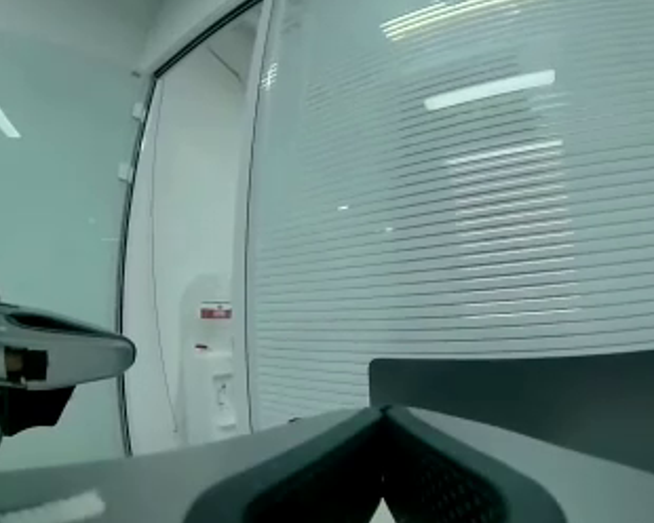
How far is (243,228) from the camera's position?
876mm

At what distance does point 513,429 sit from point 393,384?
219 mm

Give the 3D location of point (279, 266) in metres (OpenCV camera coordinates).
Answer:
(-0.117, 0.013, 0.792)

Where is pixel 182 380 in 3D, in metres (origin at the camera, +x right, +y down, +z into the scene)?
(-0.941, 0.755, 1.965)

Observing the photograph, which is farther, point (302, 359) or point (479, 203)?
point (302, 359)

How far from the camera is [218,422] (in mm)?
1797

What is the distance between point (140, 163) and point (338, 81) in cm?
130.0

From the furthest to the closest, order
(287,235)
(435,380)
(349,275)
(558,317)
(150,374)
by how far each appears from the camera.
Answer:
(150,374) → (287,235) → (349,275) → (435,380) → (558,317)

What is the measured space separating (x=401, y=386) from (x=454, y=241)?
11.00 inches

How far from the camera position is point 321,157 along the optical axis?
753 millimetres

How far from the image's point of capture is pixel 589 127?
0.41 metres

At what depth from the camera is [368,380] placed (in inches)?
24.17

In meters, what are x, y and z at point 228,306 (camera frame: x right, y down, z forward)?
(-0.614, 0.280, 1.993)

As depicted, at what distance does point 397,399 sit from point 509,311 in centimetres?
25.1

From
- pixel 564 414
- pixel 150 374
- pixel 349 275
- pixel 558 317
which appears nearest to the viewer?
pixel 564 414

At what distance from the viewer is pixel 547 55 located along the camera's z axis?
1.497ft

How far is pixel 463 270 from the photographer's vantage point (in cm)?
52.7

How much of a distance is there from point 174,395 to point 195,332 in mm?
433

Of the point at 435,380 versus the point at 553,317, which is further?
the point at 435,380

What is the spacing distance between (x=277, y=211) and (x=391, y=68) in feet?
1.47

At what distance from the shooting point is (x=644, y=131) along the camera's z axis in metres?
0.35

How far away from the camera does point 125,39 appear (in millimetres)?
1697

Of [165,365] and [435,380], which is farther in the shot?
[165,365]
